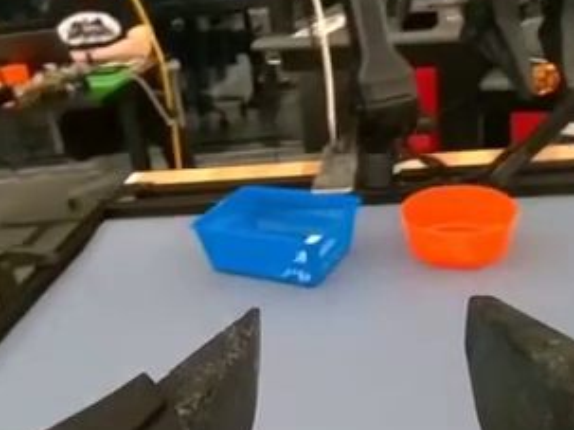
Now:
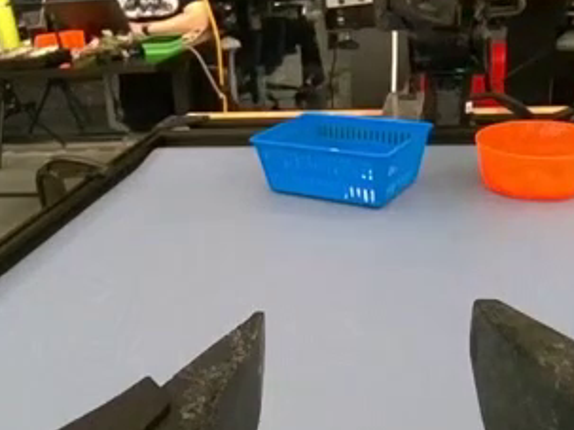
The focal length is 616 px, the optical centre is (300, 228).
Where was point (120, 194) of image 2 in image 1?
[71, 281]
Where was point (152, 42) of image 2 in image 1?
[96, 75]
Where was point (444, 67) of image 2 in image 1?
[371, 134]
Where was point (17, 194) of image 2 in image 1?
out of view
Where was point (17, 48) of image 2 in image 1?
out of view
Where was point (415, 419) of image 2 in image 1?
out of view
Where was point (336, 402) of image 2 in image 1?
out of view
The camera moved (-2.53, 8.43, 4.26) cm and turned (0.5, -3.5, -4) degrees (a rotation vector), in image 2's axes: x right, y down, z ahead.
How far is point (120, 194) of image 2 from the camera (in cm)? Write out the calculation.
Match in image 1: (71, 281)
Lens distortion: small
With the camera's turn undone = (71, 281) rotated by (-0.5, 3.5, 4) degrees = (110, 271)
Disparity in y = 271 - 194 = 77 px
Pixels from centre = 271 - 228 = 43 px
Depth = (focal length * move down - pixels from centre * move ahead) / disparity = (616 * 8.43 - 43 * 4.26) / 77 = (5192.88 - 183.18) / 77 = 5009.7 / 77 = 65.1 cm
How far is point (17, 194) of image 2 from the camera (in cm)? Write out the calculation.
Match in image 1: out of view, so can't triangulate
Estimated depth ~ 294.0 cm
